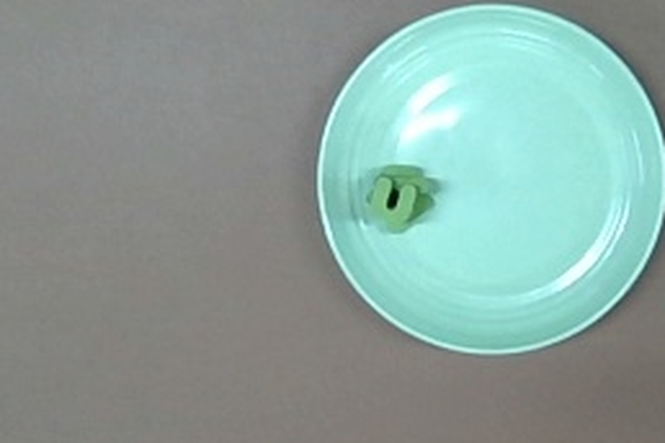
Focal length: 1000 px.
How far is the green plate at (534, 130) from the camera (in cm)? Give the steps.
Real size ~ 19.8 cm
Opposite edges: (492, 6), (492, 351)
Apparent size = 351 - 6 = 345 px
Distance = focal length * real size / apparent size = 1000 * 19.8 / 345 = 57.4 cm
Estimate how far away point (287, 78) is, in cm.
59.9
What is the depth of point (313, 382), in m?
0.62
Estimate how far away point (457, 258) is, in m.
0.60
